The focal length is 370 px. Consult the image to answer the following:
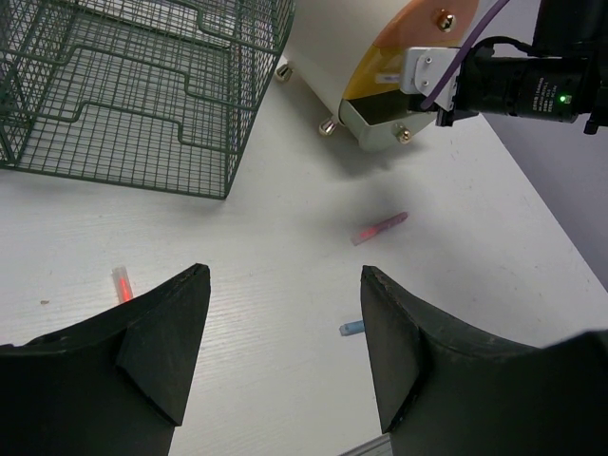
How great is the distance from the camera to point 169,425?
10.4 cm

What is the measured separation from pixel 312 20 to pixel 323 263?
0.320 meters

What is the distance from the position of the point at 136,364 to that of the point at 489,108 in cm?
42.5

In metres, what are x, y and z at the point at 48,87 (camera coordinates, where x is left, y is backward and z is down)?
(0.303, -0.451, -0.176)

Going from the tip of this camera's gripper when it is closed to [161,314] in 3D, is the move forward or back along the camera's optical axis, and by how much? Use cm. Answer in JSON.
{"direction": "back", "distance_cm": 5.2}

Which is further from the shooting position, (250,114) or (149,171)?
(149,171)

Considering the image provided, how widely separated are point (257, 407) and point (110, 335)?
1.046 ft

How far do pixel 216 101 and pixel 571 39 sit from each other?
0.312 meters

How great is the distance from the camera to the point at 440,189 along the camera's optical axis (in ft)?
2.087

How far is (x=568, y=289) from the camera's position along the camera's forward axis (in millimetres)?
630

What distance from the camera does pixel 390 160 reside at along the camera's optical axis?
24.60 inches

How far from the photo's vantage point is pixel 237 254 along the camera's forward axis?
0.433 m

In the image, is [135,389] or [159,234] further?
[159,234]

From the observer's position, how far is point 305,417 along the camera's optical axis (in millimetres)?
369

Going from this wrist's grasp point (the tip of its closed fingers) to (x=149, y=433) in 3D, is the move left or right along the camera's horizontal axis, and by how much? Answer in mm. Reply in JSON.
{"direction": "left", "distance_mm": 31}

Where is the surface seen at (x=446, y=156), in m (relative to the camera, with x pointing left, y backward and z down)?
(-0.279, -0.694, -0.141)

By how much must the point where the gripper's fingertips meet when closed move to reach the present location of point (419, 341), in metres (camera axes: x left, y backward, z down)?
(-0.031, 0.073, 0.006)

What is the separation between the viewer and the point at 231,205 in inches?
18.24

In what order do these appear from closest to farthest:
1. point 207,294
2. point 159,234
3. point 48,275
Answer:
point 207,294, point 48,275, point 159,234

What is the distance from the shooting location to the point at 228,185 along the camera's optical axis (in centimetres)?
45.1

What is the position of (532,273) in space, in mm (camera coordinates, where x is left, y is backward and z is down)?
(-392, -615, 69)

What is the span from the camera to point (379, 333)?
0.114 m

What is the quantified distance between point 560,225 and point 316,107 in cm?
56.9

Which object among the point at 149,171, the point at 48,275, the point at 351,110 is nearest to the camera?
the point at 48,275

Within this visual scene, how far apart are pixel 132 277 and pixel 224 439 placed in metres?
0.178

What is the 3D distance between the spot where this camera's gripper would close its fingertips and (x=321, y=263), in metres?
0.322

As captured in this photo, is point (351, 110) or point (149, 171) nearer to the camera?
point (149, 171)
